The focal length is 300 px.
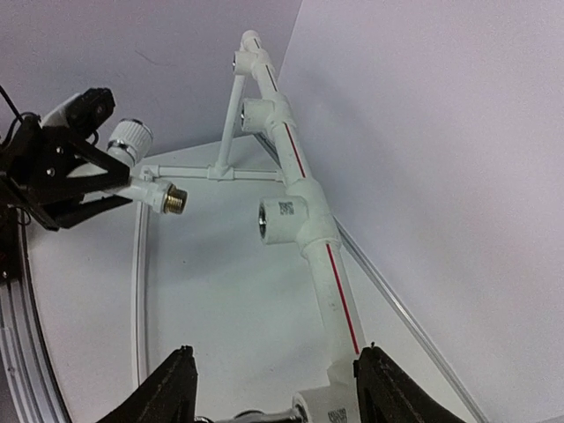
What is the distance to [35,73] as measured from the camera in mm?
456

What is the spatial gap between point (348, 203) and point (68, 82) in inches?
29.45

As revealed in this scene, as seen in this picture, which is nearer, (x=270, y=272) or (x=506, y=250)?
(x=506, y=250)

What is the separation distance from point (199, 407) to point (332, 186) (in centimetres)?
77.3

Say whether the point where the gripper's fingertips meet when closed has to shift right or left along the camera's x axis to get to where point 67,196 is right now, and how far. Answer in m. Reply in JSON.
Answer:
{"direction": "left", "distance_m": 0.167}

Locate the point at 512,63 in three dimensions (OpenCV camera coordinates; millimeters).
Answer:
(389, -245, 350)

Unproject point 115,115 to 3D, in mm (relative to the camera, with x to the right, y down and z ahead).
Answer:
(-403, -245, 669)

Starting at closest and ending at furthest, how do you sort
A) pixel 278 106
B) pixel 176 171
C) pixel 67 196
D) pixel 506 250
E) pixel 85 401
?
pixel 67 196, pixel 278 106, pixel 85 401, pixel 506 250, pixel 176 171

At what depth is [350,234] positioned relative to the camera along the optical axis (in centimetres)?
79.8

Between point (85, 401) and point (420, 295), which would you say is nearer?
point (85, 401)

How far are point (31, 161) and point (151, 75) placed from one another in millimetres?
561

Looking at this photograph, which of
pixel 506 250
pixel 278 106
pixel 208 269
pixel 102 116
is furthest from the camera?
pixel 208 269

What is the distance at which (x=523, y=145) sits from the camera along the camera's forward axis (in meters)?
0.380

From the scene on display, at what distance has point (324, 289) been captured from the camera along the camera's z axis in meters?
0.206

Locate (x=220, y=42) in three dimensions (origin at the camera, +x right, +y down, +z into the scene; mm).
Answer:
(-140, -434, 690)

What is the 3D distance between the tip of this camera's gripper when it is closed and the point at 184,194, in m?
0.178

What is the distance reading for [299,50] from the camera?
2.499 ft

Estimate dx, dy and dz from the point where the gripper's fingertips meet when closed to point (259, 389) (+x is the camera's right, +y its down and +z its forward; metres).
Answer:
(-0.031, 0.269, 0.389)

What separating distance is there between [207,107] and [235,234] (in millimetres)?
394

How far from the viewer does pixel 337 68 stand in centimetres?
67.6

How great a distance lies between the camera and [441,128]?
507 millimetres

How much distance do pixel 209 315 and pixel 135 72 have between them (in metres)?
0.571

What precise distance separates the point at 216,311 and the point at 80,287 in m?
0.284

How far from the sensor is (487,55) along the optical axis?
1.253 feet

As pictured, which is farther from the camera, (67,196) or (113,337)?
(113,337)

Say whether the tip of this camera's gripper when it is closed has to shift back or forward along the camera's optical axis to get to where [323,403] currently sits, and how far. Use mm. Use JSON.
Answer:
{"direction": "forward", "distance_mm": 52}

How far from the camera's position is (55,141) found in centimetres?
19.9
